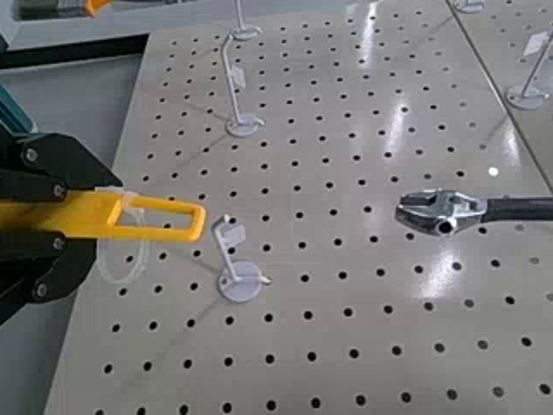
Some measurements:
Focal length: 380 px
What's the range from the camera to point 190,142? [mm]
383 mm
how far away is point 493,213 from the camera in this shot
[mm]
205 mm
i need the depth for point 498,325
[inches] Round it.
10 in
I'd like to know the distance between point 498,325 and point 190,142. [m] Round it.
0.31 m
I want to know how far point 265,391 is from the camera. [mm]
245 mm
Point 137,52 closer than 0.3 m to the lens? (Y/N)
N
